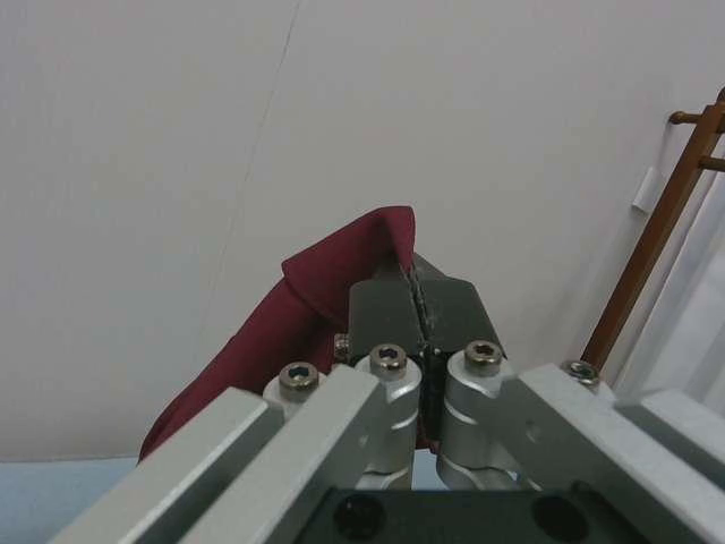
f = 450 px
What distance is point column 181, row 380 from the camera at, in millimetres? 577 millimetres
